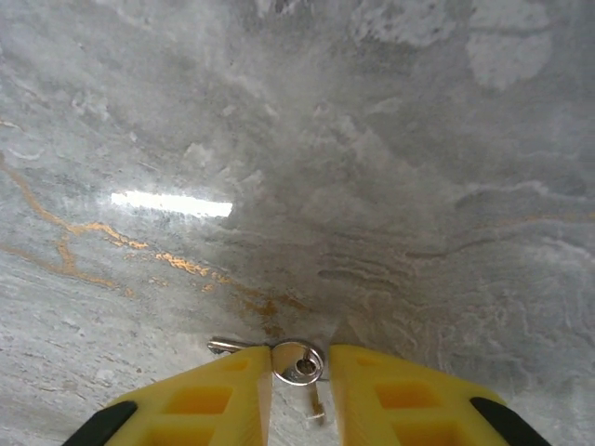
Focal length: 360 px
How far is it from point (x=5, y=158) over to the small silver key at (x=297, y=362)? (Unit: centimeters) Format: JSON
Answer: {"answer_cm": 8}
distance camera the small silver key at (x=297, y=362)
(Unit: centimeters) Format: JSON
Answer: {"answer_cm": 9}
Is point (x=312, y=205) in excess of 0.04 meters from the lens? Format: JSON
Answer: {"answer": true}
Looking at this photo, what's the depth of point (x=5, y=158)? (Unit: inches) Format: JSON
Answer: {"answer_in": 3}
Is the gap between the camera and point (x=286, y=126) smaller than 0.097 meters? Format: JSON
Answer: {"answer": true}
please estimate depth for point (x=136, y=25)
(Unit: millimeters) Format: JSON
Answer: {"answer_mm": 60}
